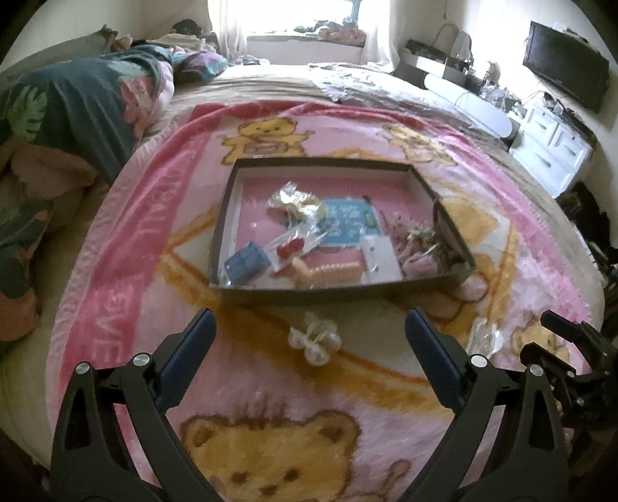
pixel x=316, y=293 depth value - 22 centimetres
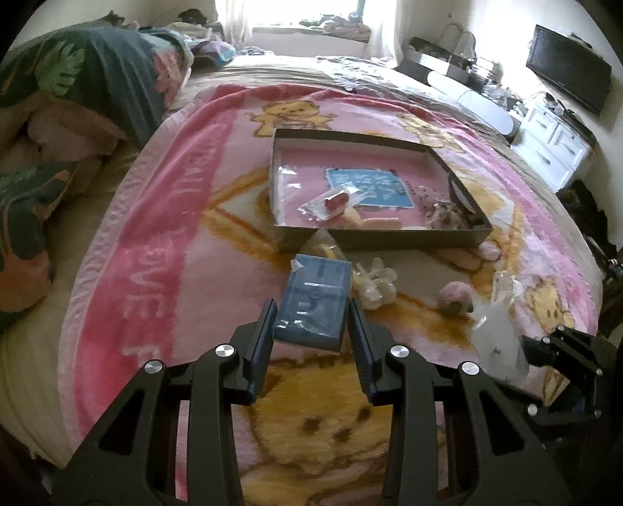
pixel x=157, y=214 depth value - 27 centimetres
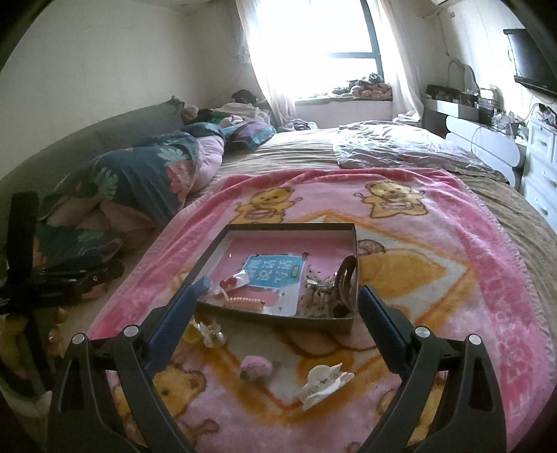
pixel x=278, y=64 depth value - 217 centimetres
